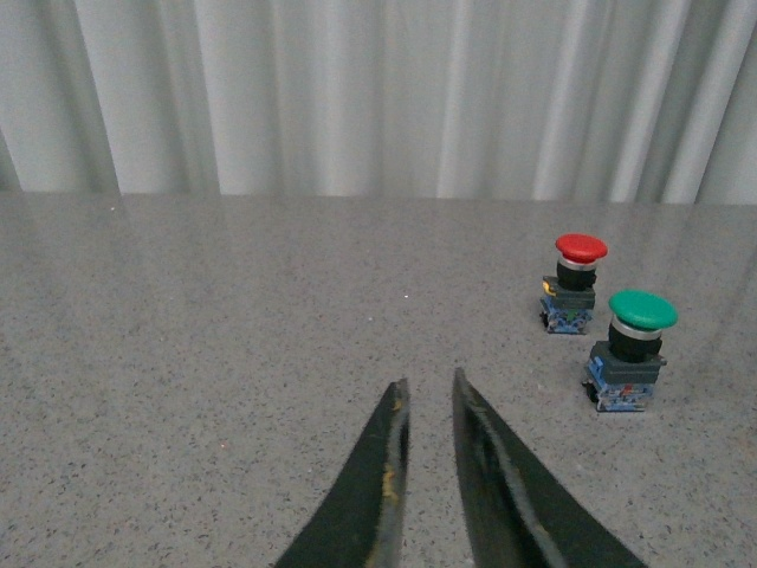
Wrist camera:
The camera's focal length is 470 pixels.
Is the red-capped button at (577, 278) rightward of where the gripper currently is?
Yes
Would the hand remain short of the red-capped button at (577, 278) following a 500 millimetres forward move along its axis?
No
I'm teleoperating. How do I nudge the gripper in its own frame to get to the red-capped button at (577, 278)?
Right by 146 millimetres; down by 105 millimetres; forward by 243 millimetres
